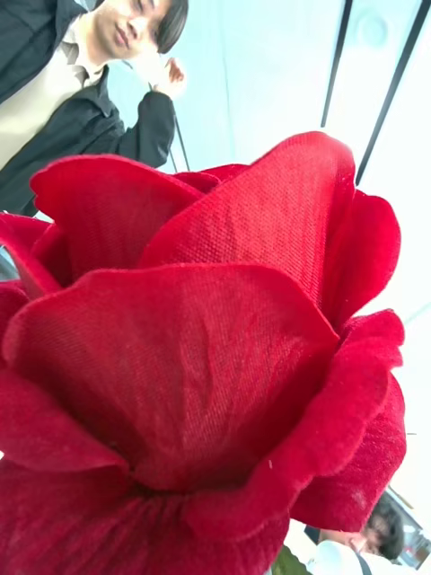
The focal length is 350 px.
measured depth of the spot at pixel (275, 125) (m) ... 2.31
estimated 3D distance, the spot at pixel (207, 43) to the spot at pixel (275, 125) (m) ... 0.64
nearer to lens (the spot at pixel (368, 164) / the spot at pixel (403, 101)) ... spot at pixel (403, 101)
